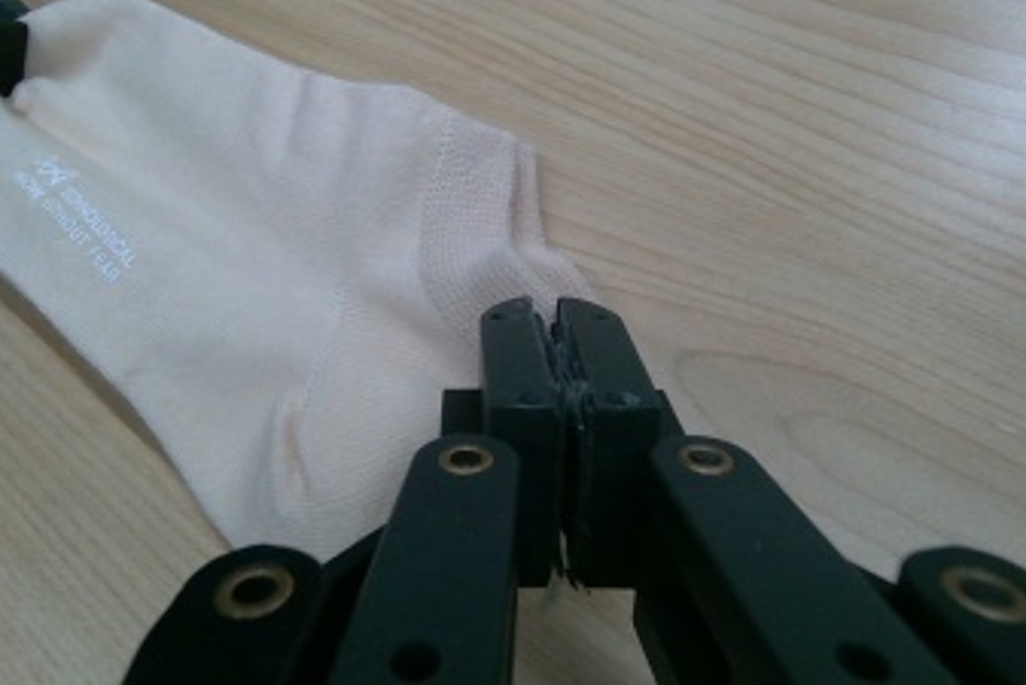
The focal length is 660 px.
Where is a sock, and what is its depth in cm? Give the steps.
Location: (257, 220)
Edge pixels: (92, 360), (390, 86)
Size in the image = √((390 − 92)² + (360 − 86)²) = 405 px
Physical size ≈ 8.4 cm
Distance = focal length × physical size ÷ size in the image = 660 × 8.4 ÷ 405 = 13.7 cm
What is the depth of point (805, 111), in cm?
15.1
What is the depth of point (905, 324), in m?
0.122
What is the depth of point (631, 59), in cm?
16.6
